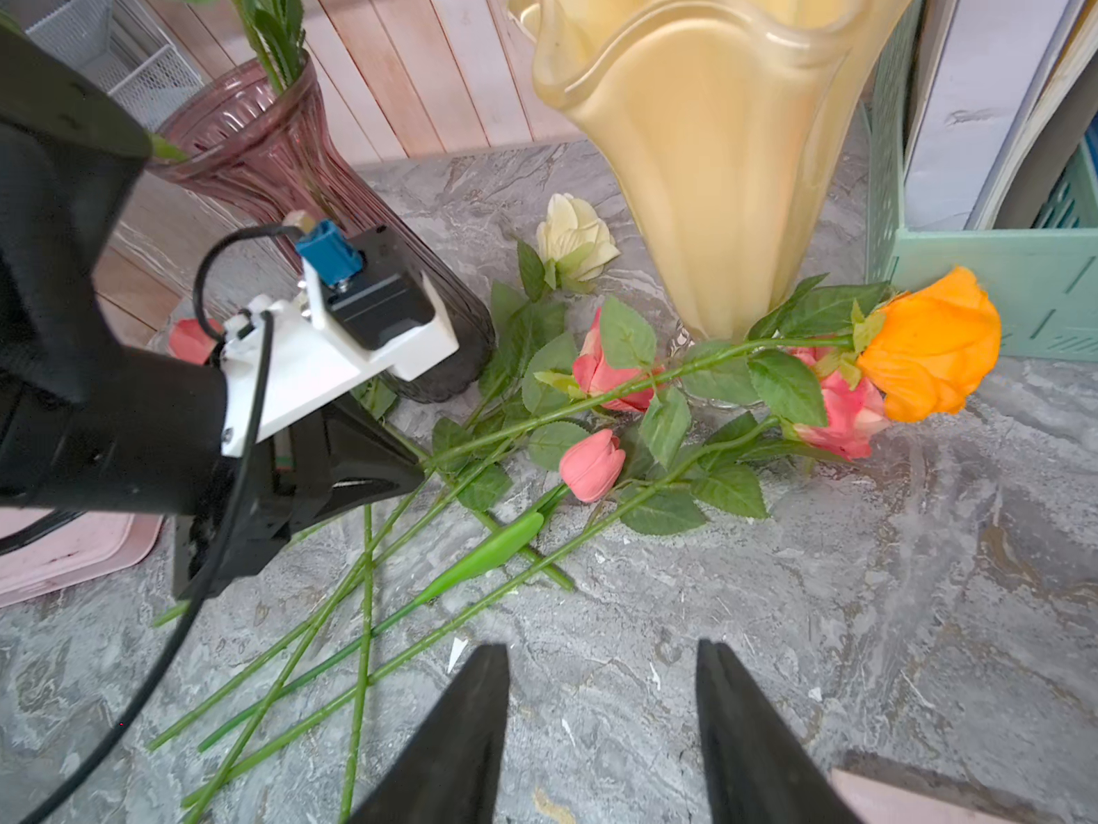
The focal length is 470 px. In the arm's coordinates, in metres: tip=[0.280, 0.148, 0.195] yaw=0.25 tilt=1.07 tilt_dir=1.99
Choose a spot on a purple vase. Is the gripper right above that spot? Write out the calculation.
Purple vase: pixel (226, 156)
Where the gripper would land: (709, 706)
Offset right in the image ~ -0.185 m
Offset up in the image ~ 0.202 m
Image right, in the arm's axes = (cos(yaw), sin(yaw)) = (cos(0.25), sin(0.25)) = (0.969, 0.247)
Image up, in the arm's axes = (-sin(yaw), cos(yaw)) = (-0.247, 0.969)
Move = offset right * image right + offset up * image up = -0.185 * (0.969, 0.247) + 0.202 * (-0.247, 0.969) = (-0.229, 0.150) m
New position = tip + move = (0.280, 0.148) + (-0.229, 0.150) = (0.051, 0.298) m
Distance to move = sqrt((-0.229)**2 + 0.150**2) = 0.274 m
Lined up (within 0.02 m)? 0.274 >= 0.02, so no
